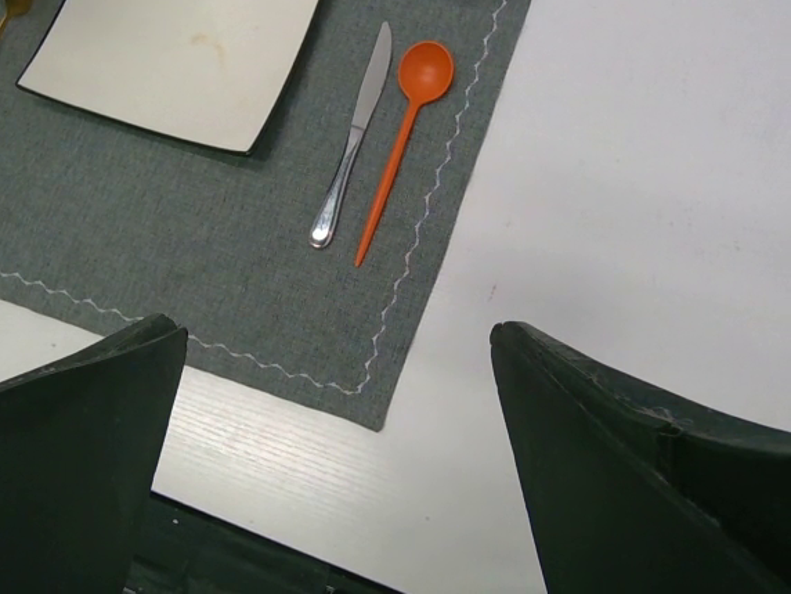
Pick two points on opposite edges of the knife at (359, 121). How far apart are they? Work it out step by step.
True span ~ 18.2 cm
Opposite edges: (317, 248), (390, 30)
Apparent span = sqrt((390 - 317)**2 + (248 - 30)**2) = 230 px
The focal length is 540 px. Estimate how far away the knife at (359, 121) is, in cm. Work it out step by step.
Distance from the camera = focal length * true span / apparent span = 540 * 18.2 / 230 = 42.7 cm
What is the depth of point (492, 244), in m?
0.392
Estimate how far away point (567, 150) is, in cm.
39.8
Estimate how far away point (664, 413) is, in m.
0.081
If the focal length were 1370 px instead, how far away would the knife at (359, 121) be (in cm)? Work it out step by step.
Distance from the camera = focal length * true span / apparent span = 1370 * 18.2 / 230 = 108.4 cm
